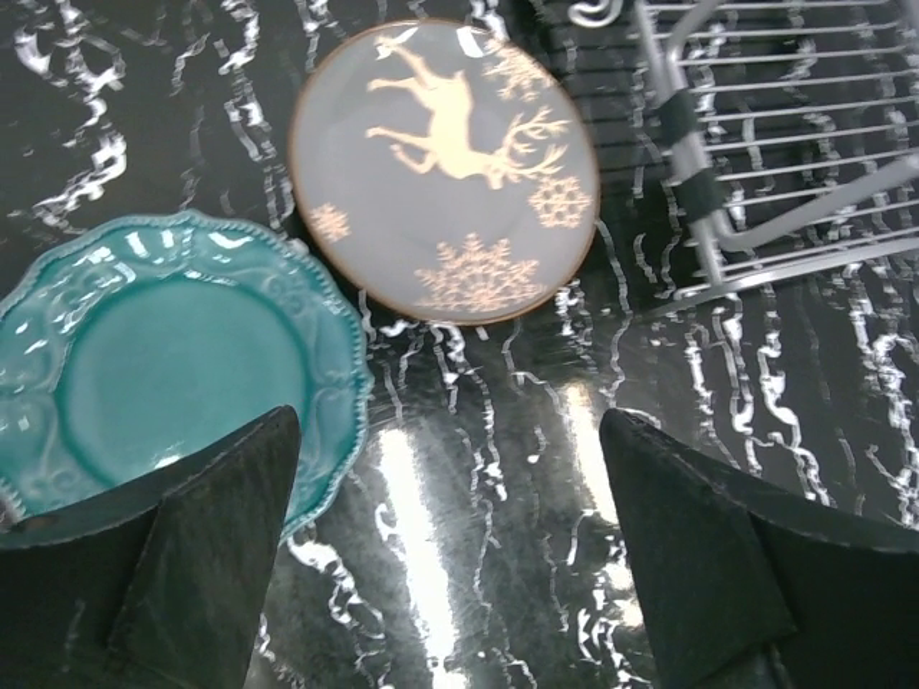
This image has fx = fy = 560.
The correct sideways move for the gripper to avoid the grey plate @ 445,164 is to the right.
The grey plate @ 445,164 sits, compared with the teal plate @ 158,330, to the right in the photo.
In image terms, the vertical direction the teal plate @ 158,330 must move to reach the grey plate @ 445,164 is up.
